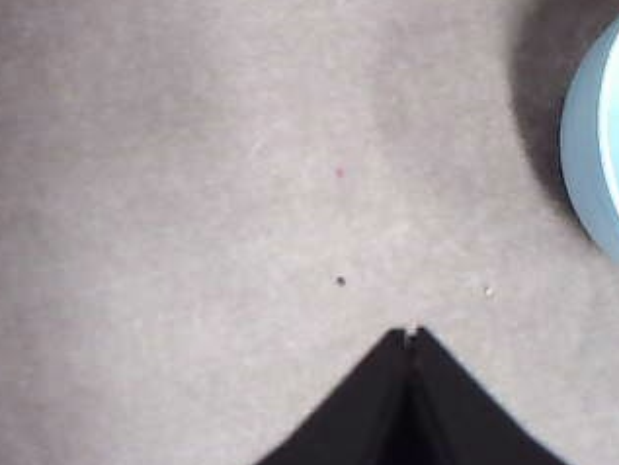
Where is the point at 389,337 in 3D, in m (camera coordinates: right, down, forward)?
(0.012, 0.015, 0.128)

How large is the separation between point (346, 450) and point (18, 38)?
21.3 cm

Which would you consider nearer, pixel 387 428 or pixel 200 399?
pixel 387 428

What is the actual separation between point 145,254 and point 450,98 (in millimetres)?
121

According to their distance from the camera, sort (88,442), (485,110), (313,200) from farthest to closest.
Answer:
(485,110)
(313,200)
(88,442)

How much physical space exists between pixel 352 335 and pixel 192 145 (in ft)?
0.269

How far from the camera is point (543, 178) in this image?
330 mm

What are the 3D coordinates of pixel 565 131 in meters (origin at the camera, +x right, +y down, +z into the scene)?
(0.093, -0.036, 0.314)

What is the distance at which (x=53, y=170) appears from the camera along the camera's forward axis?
272 mm

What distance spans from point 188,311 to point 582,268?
0.151 m

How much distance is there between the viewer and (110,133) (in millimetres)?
278

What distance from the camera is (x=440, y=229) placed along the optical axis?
0.313 meters

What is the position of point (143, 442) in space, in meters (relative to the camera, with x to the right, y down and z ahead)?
(-0.049, 0.062, 0.277)

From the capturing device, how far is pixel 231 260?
0.288m

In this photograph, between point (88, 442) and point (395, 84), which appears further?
point (395, 84)

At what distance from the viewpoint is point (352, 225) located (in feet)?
0.991

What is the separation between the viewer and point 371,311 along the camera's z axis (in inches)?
11.92

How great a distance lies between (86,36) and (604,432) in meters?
0.231

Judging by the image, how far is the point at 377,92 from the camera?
1.011 ft

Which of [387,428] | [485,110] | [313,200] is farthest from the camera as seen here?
[485,110]

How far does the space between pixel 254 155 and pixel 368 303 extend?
63 mm

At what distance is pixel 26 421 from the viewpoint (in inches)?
10.51

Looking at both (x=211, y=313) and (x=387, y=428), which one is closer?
(x=387, y=428)
